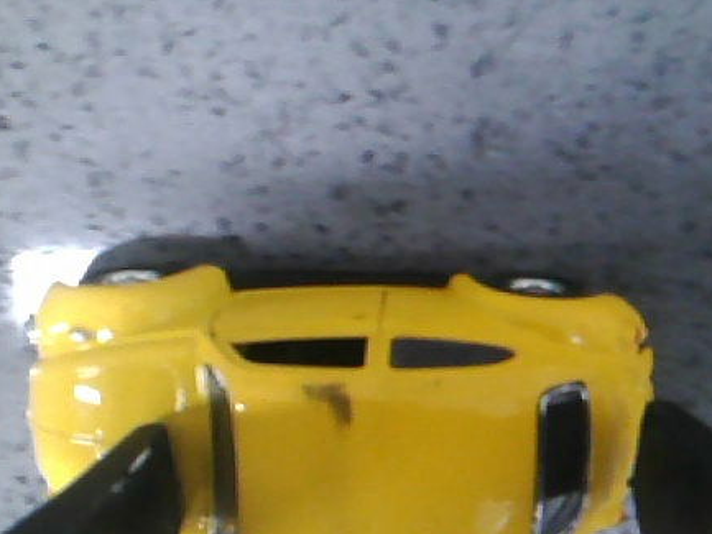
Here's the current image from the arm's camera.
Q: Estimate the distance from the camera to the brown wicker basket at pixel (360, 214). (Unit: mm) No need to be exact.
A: not in view
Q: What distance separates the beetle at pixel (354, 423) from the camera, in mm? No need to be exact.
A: 110mm
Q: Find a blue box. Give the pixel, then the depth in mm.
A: not in the image
